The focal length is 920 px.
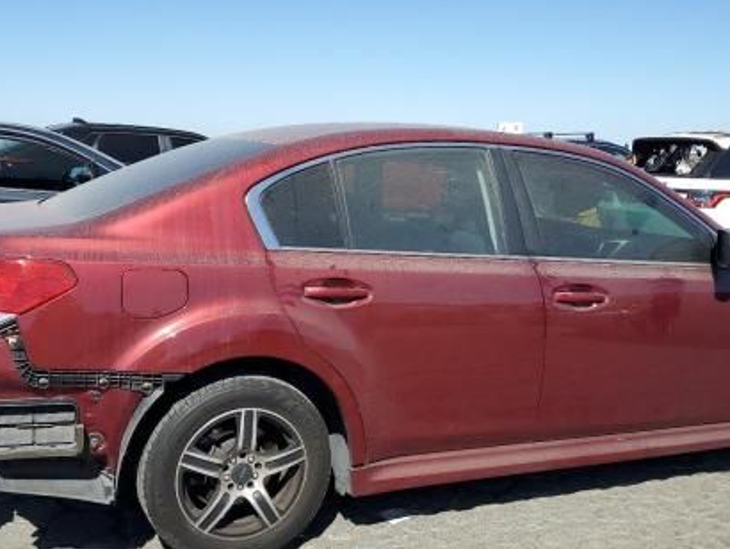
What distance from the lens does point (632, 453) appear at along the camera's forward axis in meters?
4.02

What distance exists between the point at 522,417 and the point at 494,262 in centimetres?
66

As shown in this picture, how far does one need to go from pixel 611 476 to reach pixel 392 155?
1940mm

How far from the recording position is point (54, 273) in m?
3.16

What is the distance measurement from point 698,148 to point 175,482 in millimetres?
8817

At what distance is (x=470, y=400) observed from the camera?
3.68m

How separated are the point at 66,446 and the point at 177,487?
41 cm

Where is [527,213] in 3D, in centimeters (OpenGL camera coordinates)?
(68, 26, -387)

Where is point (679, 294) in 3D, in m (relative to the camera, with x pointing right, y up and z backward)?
(1.38, -0.09, -4.02)

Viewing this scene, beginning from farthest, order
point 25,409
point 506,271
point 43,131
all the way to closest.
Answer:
1. point 43,131
2. point 506,271
3. point 25,409

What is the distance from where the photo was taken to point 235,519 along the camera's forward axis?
3.48 m

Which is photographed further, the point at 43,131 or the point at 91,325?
the point at 43,131

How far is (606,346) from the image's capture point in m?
3.87

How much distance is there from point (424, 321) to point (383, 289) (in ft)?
0.68

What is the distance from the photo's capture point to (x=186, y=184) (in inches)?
137

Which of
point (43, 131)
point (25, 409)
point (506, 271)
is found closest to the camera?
point (25, 409)

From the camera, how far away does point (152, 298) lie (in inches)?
127

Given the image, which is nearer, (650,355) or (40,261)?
(40,261)

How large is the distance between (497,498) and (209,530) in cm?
139

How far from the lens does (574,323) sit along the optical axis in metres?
3.80

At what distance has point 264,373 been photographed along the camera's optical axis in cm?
344

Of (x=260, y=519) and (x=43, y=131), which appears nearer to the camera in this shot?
(x=260, y=519)

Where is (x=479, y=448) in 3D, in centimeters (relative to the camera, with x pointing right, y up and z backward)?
(47, -72, -377)
